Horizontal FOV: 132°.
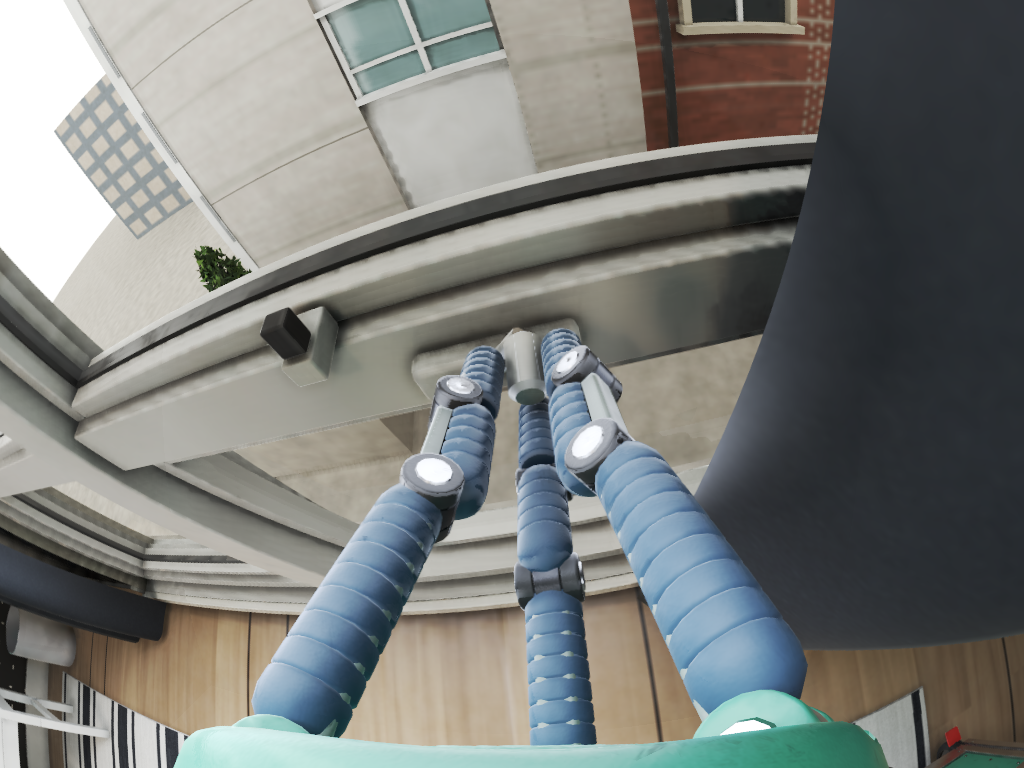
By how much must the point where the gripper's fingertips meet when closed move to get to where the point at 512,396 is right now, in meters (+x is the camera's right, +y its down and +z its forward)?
(-0.006, 0.003, 0.000)

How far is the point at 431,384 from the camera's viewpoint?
23.2cm

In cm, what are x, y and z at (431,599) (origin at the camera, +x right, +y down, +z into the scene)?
(-14.5, 38.9, 73.2)

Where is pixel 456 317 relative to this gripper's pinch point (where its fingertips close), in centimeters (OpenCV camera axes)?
(-3.4, -3.5, 5.1)

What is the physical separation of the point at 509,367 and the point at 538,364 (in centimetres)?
1.1

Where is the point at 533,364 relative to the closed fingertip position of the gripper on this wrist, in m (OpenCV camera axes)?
(0.002, -0.009, -0.001)

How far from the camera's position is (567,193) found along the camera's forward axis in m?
0.205

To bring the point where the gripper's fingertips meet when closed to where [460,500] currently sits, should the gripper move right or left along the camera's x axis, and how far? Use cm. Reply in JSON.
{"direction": "left", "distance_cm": 1.8}

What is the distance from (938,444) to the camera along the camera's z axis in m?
0.066

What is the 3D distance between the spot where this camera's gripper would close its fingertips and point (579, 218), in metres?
0.089

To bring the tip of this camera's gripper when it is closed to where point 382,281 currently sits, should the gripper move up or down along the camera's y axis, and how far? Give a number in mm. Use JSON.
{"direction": "up", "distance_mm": 53}

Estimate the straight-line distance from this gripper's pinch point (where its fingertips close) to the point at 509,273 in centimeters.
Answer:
7.9

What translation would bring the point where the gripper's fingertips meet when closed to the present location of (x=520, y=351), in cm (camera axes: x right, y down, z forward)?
(-0.3, -1.4, 0.3)

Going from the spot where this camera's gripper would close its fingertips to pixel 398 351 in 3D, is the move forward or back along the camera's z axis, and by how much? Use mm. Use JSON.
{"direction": "forward", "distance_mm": 67}

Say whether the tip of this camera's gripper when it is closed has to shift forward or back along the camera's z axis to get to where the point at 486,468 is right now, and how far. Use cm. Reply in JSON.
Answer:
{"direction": "back", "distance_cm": 5.4}

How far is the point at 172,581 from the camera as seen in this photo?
869mm

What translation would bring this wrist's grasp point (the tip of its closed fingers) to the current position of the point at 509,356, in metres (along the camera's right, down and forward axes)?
(-0.007, -0.012, 0.005)

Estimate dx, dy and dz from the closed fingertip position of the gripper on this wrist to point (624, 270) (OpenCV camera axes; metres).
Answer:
(0.048, -0.056, 0.037)

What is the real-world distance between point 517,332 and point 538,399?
0.095 ft

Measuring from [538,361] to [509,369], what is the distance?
1.1 centimetres
